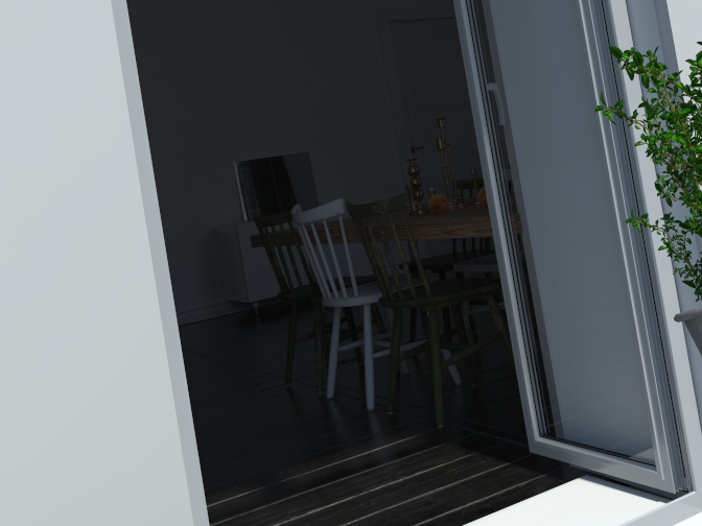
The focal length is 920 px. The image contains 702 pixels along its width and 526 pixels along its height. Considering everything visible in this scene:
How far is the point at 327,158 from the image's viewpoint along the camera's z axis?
8178 mm

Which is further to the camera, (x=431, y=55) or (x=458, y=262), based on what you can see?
(x=431, y=55)

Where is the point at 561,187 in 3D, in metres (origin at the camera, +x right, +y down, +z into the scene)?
(3.62, -1.29, 15.61)

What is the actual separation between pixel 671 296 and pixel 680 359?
14 centimetres

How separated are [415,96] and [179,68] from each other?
7.52ft

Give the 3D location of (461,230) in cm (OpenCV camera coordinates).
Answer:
(36, -11, 299)

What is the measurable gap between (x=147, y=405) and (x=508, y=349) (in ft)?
7.21

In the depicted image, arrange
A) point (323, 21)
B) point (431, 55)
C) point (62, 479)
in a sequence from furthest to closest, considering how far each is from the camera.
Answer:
point (431, 55)
point (323, 21)
point (62, 479)

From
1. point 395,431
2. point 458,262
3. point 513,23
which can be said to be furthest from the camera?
point 513,23

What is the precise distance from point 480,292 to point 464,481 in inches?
32.8

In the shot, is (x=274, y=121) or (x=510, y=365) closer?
(x=510, y=365)

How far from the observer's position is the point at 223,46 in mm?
7741

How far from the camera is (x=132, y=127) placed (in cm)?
156

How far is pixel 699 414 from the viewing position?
84.2 inches

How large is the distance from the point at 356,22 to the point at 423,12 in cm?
73

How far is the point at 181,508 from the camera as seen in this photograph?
58.4 inches

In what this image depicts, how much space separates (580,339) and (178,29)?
32.0ft

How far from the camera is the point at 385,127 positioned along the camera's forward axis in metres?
8.44

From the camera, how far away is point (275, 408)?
13.3 ft

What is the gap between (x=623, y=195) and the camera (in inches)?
83.8

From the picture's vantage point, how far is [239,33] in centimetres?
781

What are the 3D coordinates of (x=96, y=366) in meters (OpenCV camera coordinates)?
(-0.38, 0.15, 1.42)

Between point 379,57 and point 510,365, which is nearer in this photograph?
point 510,365
